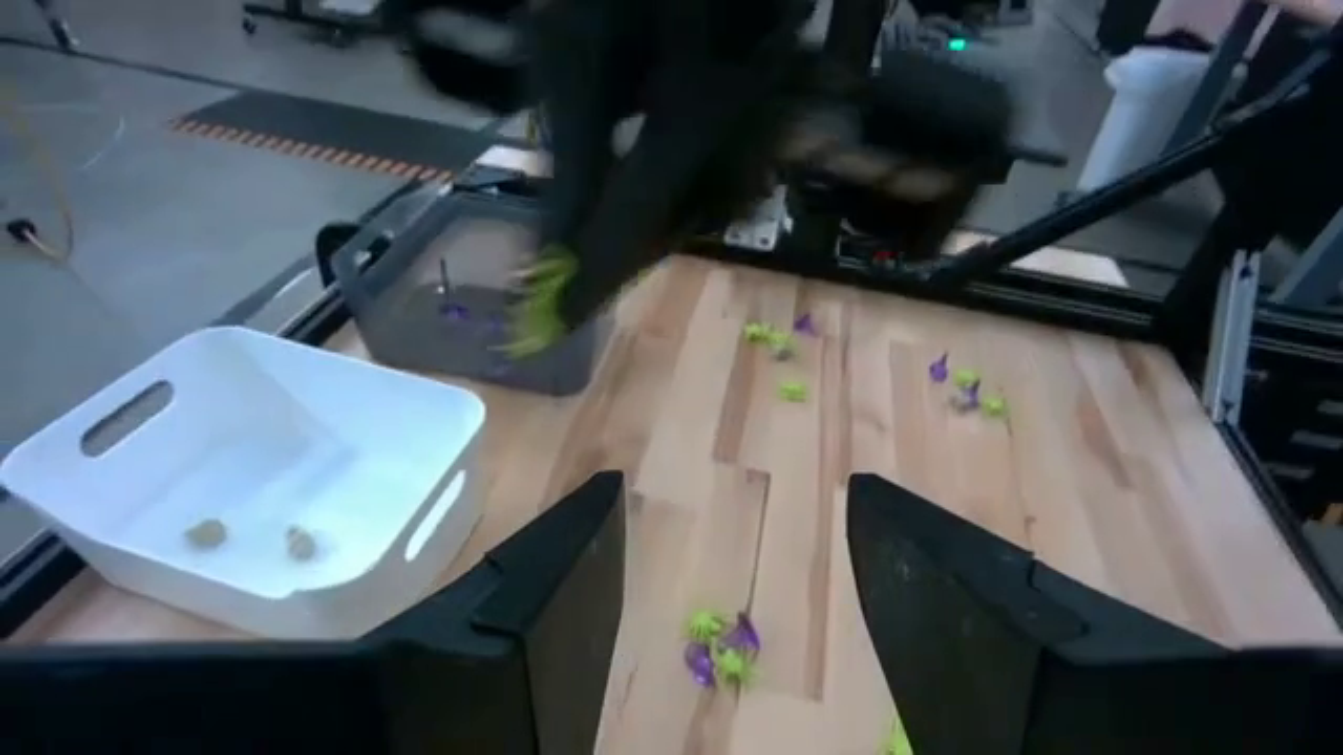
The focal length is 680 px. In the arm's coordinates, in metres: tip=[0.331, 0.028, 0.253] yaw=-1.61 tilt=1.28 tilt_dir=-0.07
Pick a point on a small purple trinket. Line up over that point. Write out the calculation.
Small purple trinket: at (697, 651)
Going straight down, the gripper lands: below the picture
Gap right in the picture ≈ 0.028 m
Gap up in the picture ≈ 0.129 m
Picture right, in the arm's axes = (cos(yaw), sin(yaw)) = (cos(-1.61), sin(-1.61)) = (-0.039, -0.999)
Picture up, in the arm's axes = (-sin(yaw), cos(yaw)) = (0.999, -0.039)
Move = gap right × picture right + gap up × picture up = 0.028 × (-0.039, -0.999) + 0.129 × (0.999, -0.039) = (0.128, -0.033) m
Target = tip + move = (0.331, 0.028) + (0.128, -0.033) = (0.459, -0.005) m
Length of the move = √(0.128² + (-0.033)²) = 0.132 m
Lined up before the move (within 0.02 m)? 0.132 ≥ 0.02, so no
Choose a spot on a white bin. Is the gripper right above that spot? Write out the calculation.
White bin: at (273, 437)
Going straight down, the gripper lands: below the picture
Gap right in the picture ≈ -0.247 m
Gap up in the picture ≈ 0.251 m
Picture right, in the arm's axes = (cos(yaw), sin(yaw)) = (cos(-1.61), sin(-1.61)) = (-0.039, -0.999)
Picture up, in the arm's axes = (-sin(yaw), cos(yaw)) = (0.999, -0.039)
Move = gap right × picture right + gap up × picture up = -0.247 × (-0.039, -0.999) + 0.251 × (0.999, -0.039) = (0.260, 0.237) m
Target = tip + move = (0.331, 0.028) + (0.260, 0.237) = (0.591, 0.265) m
Length of the move = √(0.260² + 0.237²) = 0.352 m
Lined up (within 0.02 m)? 0.352 ≥ 0.02, so no
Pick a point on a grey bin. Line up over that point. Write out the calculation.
Grey bin: at (431, 328)
Going straight down, the gripper lands: below the picture
Gap right in the picture ≈ -0.167 m
Gap up in the picture ≈ 0.338 m
Picture right, in the arm's axes = (cos(yaw), sin(yaw)) = (cos(-1.61), sin(-1.61)) = (-0.039, -0.999)
Picture up, in the arm's axes = (-sin(yaw), cos(yaw)) = (0.999, -0.039)
Move = gap right × picture right + gap up × picture up = -0.167 × (-0.039, -0.999) + 0.338 × (0.999, -0.039) = (0.344, 0.154) m
Target = tip + move = (0.331, 0.028) + (0.344, 0.154) = (0.675, 0.182) m
Length of the move = √(0.344² + 0.154²) = 0.377 m
Lined up before the move (within 0.02 m)? 0.377 ≥ 0.02, so no
